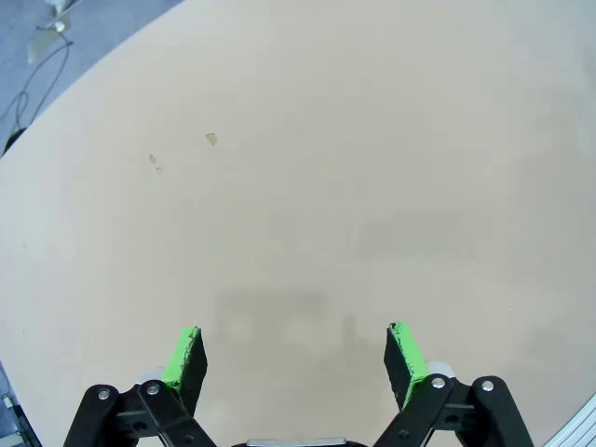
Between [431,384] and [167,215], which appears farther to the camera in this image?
[167,215]

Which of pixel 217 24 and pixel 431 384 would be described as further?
pixel 217 24

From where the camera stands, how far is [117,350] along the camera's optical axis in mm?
259

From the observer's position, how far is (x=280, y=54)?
28.0cm

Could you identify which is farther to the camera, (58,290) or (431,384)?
(58,290)

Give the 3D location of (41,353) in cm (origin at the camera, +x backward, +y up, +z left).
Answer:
(-26.5, -11.9, 27.9)

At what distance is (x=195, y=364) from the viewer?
0.116 meters

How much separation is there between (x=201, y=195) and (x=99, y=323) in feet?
0.504

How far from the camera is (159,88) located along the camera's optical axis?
0.286m

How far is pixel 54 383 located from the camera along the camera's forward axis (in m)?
0.260

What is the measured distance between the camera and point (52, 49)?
3.724 feet

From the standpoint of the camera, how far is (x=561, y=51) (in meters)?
0.256

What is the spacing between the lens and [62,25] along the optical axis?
1150 mm

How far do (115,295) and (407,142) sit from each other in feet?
0.935

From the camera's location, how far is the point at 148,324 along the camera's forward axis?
0.260 meters

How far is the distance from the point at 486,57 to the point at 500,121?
0.242ft

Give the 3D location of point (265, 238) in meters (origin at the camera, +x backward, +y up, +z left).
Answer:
(-0.260, 0.002, 0.030)

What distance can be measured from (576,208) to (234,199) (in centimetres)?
30.9

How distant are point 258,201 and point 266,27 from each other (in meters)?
0.181

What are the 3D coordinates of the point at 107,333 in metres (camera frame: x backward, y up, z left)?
(-0.261, -0.084, 0.179)

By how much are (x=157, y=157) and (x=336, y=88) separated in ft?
0.558
